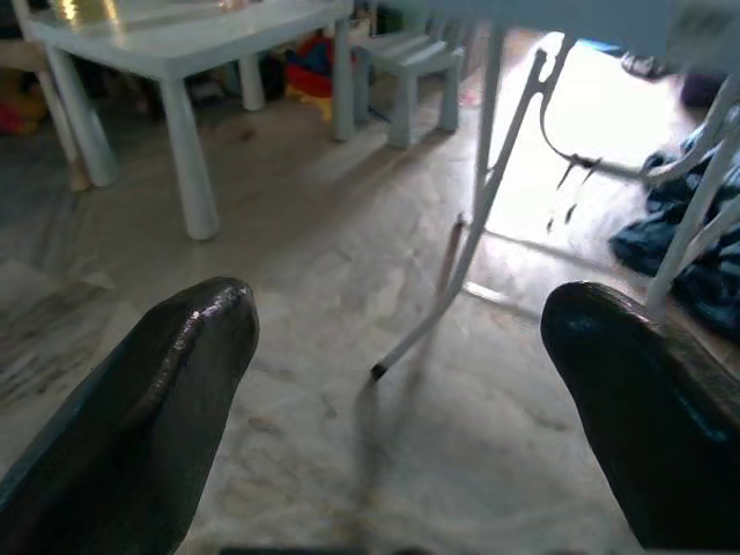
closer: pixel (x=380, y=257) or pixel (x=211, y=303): pixel (x=211, y=303)
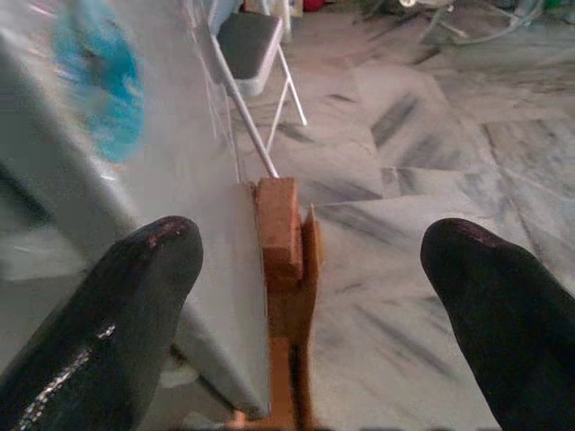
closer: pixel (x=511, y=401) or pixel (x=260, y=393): pixel (x=511, y=401)
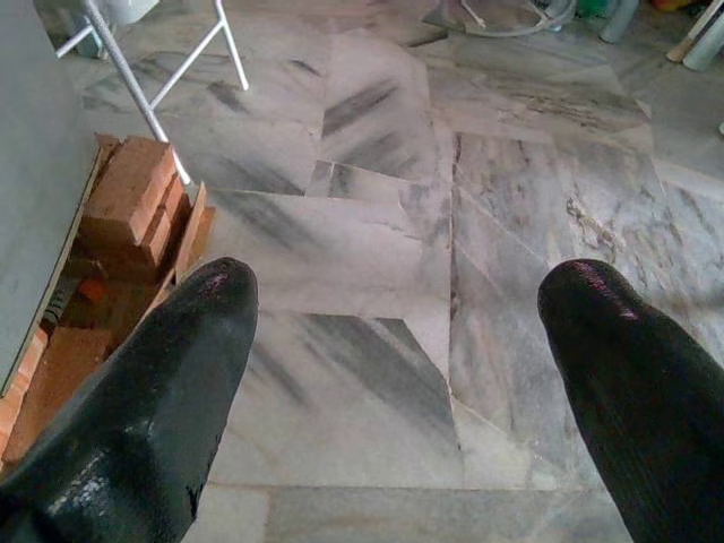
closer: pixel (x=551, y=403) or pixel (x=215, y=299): pixel (x=215, y=299)
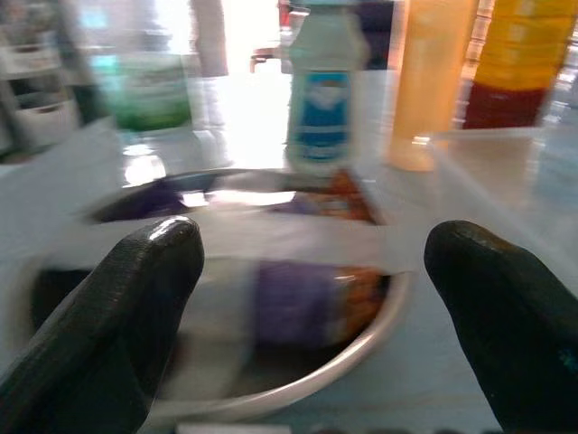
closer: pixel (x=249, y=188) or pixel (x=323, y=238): pixel (x=323, y=238)
